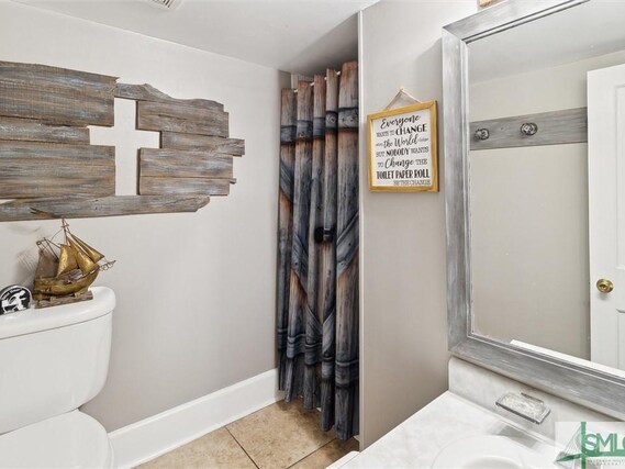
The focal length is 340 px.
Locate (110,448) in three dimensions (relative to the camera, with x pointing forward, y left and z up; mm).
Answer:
(1196, 703, -746)

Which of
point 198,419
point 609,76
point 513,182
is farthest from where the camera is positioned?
point 198,419

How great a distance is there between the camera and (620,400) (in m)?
0.81

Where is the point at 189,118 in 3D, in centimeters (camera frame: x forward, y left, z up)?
(185, 66, 63)

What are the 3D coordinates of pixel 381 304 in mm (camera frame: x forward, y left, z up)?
(1438, -294, -297)

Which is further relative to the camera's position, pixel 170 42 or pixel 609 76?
pixel 170 42

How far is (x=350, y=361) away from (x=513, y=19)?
156 cm

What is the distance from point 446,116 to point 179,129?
135 centimetres

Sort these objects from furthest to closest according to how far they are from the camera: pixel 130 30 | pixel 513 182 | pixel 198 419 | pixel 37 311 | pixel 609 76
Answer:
pixel 198 419, pixel 130 30, pixel 37 311, pixel 513 182, pixel 609 76

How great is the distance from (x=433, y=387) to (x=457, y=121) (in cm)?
94

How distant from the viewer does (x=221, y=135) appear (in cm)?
196

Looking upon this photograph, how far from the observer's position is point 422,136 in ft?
4.02

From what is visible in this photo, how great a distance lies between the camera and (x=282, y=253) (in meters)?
2.19

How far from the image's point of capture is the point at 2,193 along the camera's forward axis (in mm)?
1408

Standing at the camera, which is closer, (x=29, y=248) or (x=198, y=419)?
(x=29, y=248)

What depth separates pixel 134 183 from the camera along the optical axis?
5.64 feet

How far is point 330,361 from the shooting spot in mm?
1862

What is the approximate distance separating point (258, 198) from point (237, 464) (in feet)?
4.75

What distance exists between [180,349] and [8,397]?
0.75m

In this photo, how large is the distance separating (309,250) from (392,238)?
2.36 feet

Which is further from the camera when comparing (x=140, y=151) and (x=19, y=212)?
(x=140, y=151)

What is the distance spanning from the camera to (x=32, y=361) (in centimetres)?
127

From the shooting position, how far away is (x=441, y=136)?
118 cm
